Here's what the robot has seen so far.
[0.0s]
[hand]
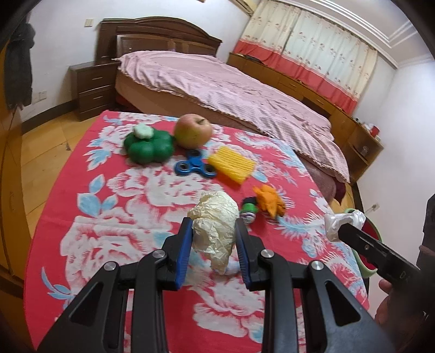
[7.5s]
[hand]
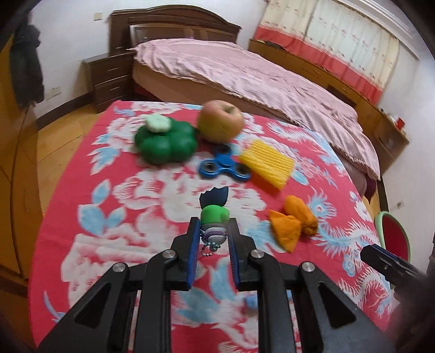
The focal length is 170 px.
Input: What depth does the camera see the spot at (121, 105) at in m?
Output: 0.299
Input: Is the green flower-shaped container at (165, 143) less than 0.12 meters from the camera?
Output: No.
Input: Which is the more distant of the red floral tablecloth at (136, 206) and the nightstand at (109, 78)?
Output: nightstand
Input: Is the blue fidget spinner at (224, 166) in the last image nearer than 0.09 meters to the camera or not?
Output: No.
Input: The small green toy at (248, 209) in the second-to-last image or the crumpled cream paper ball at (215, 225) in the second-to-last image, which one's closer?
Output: crumpled cream paper ball
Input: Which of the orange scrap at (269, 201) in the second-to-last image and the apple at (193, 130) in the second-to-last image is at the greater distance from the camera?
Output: apple
